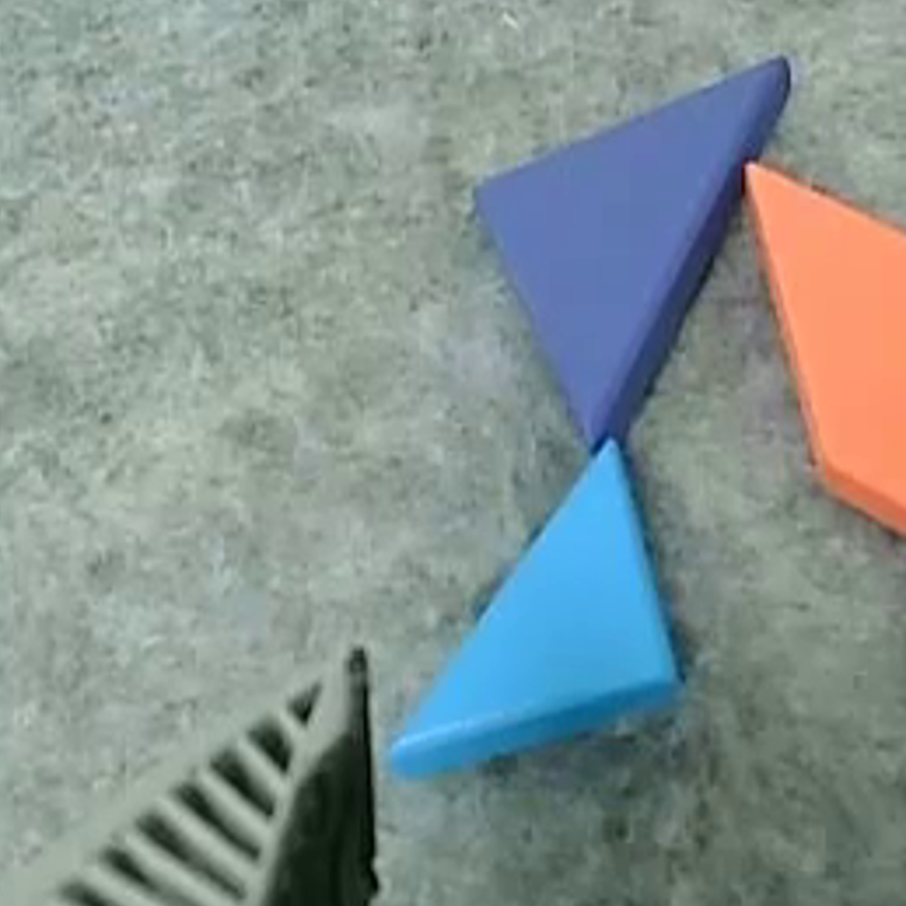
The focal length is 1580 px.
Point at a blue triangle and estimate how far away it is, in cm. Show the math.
Location: (554, 638)
Edges: (492, 599), (648, 713)
Size in the image = √((648 − 492)² + (713 − 599)²) = 193 px
Real size ≈ 2.3 cm
Depth = focal length × real size / size in the image = 1580 × 2.3 / 193 = 18.8 cm
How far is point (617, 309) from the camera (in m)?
0.205
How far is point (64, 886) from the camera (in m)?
0.095
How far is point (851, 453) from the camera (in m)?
0.189
